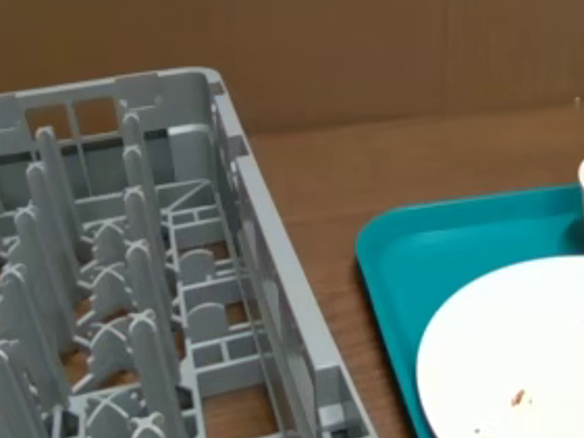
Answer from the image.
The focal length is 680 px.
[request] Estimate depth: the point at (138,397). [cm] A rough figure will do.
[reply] I'd say 33 cm.
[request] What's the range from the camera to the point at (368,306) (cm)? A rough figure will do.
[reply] Roughly 39 cm.
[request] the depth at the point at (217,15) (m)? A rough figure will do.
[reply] The camera is 0.55 m from the point at (217,15).
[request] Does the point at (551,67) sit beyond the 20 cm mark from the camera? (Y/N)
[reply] Y.
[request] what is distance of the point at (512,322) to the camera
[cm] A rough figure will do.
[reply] 35 cm, roughly.
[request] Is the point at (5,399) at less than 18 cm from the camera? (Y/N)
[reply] N.
